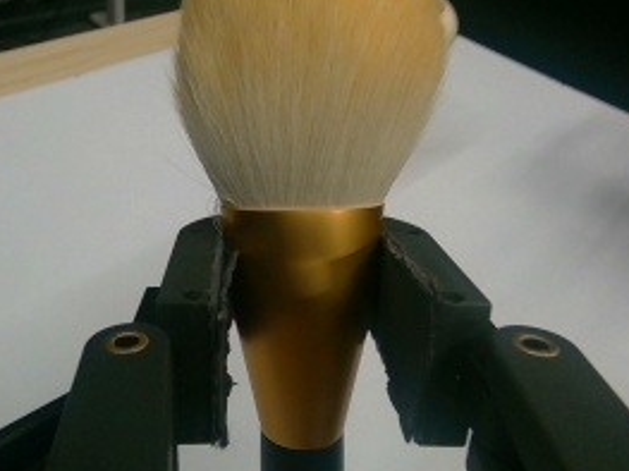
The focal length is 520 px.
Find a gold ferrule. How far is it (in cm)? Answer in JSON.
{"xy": [304, 247], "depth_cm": 8.4}
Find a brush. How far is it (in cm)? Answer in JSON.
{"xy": [319, 27], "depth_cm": 7.4}
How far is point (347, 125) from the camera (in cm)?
7.8
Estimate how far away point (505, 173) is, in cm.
39.8
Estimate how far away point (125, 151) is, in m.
0.35
